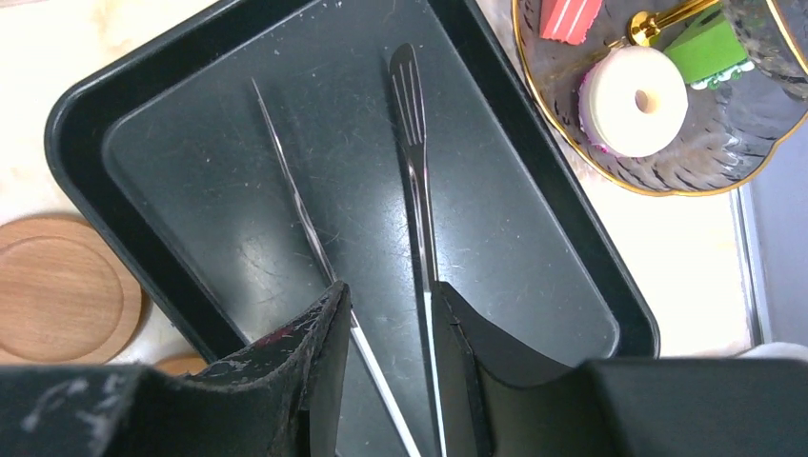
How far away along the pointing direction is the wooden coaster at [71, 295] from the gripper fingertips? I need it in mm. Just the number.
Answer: 40
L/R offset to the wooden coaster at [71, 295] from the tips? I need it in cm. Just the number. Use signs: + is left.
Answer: 18.2
